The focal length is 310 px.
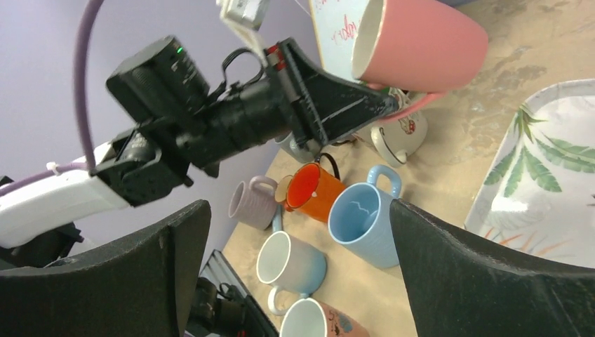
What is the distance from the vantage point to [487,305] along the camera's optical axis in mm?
71

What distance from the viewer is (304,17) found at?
0.896 meters

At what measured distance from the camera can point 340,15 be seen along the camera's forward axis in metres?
0.636

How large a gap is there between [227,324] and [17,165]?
54.2 centimetres

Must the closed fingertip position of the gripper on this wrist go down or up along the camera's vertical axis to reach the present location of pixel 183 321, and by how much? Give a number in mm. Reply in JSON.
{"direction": "down", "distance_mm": 41}

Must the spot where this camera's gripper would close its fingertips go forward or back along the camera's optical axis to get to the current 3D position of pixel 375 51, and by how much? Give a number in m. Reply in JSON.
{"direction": "forward", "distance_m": 0.095}

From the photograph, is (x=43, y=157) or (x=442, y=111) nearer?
(x=442, y=111)

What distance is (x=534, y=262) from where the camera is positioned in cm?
7.2

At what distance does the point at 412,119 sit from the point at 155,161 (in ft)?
1.206

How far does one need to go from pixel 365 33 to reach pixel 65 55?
0.665 metres

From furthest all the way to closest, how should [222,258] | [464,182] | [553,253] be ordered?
[222,258], [464,182], [553,253]

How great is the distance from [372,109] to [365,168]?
0.926 feet

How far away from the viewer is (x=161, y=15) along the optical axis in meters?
0.715

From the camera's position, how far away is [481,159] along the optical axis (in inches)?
15.79

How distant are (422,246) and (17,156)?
0.816m

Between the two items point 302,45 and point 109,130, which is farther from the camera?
point 302,45

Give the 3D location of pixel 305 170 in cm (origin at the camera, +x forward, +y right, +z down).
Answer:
(56.1, 0.4, -0.6)

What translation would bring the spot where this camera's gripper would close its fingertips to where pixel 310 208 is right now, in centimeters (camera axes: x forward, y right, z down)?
(36.6, 1.4, 4.3)

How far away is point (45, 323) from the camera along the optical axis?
0.057 meters

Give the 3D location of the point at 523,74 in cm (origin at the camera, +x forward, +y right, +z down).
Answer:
(41.5, 30.4, -13.6)

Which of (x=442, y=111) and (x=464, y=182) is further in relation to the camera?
(x=442, y=111)

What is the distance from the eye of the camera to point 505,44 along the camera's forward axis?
1.515 ft

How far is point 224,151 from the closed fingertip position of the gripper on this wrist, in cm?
16.4

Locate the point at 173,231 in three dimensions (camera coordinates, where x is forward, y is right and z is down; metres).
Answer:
(0.107, -0.046, 0.020)

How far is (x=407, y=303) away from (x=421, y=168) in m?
0.199

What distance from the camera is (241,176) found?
0.866 m

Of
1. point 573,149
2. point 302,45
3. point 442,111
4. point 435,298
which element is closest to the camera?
point 435,298
